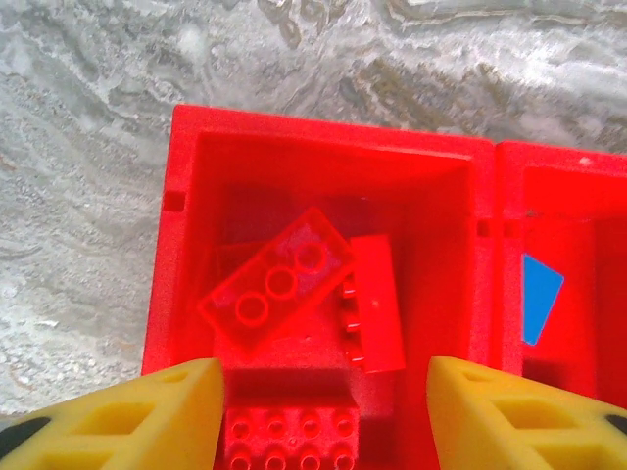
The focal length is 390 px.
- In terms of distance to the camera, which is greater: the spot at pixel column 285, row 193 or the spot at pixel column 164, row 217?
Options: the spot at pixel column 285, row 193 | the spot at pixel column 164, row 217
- the spot at pixel column 285, row 193
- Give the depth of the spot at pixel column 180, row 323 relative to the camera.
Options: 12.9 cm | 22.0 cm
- 12.9 cm
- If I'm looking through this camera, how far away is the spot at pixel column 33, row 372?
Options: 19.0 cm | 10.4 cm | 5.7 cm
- 19.0 cm
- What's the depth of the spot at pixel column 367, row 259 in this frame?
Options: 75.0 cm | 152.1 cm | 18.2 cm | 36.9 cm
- 18.2 cm
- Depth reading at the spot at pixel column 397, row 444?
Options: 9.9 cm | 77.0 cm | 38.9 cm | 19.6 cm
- 19.6 cm
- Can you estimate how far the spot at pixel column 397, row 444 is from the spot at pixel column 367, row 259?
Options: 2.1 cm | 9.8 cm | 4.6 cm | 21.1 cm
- 9.8 cm
